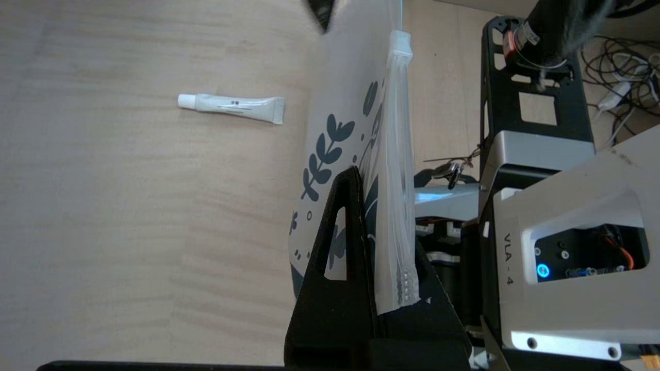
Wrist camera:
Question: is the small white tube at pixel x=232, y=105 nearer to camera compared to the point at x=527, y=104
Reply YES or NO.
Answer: YES

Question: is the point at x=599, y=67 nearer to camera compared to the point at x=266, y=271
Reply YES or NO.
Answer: NO

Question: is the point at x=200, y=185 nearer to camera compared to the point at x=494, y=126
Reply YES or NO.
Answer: YES

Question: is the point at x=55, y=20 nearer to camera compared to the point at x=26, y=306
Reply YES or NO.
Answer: NO

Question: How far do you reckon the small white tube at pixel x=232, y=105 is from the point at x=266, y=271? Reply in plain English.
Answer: The 3D distance between the small white tube at pixel x=232, y=105 and the point at x=266, y=271 comes to 4.7 inches.

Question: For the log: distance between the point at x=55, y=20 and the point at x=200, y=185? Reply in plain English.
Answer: The point at x=55, y=20 and the point at x=200, y=185 are 6.9 inches apart.

